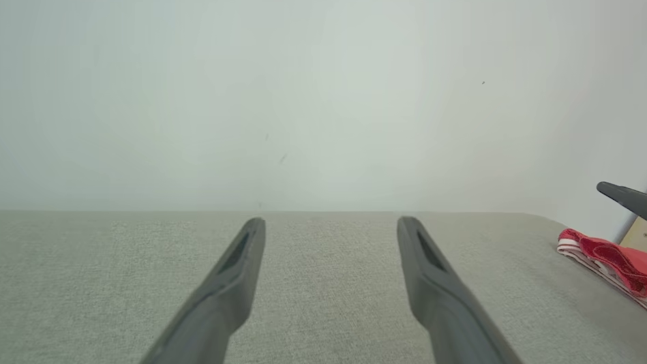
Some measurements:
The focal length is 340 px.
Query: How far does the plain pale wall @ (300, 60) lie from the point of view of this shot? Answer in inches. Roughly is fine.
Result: about 20 in
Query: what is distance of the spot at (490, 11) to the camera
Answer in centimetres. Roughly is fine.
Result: about 58 cm
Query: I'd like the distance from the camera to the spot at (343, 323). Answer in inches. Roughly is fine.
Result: about 9 in
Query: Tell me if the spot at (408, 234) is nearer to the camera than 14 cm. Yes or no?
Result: yes
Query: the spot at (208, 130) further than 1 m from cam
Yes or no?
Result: no
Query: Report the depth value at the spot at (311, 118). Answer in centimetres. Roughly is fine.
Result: about 55 cm
